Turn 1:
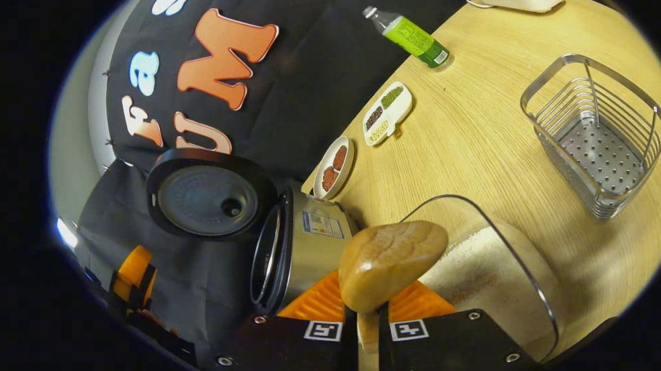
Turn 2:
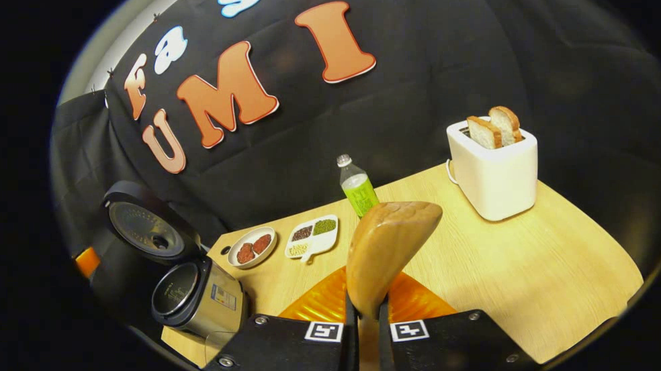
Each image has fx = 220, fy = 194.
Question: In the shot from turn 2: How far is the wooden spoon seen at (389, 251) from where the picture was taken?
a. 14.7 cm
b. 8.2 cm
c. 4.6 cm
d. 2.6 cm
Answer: b. 8.2 cm

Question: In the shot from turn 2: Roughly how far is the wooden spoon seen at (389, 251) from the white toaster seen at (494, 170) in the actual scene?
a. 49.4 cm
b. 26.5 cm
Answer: b. 26.5 cm

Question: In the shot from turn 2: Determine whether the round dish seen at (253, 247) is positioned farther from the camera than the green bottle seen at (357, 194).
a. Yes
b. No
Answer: a. Yes

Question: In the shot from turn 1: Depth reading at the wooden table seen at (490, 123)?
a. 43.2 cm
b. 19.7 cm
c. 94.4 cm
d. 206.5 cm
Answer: b. 19.7 cm

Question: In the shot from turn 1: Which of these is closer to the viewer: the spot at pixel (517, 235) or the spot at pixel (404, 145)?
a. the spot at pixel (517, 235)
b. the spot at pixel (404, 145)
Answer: a. the spot at pixel (517, 235)

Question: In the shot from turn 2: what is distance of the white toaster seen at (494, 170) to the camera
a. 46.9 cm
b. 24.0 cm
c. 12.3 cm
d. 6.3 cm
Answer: b. 24.0 cm

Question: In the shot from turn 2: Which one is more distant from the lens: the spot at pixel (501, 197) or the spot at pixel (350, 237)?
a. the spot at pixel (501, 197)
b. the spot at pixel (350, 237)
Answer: b. the spot at pixel (350, 237)

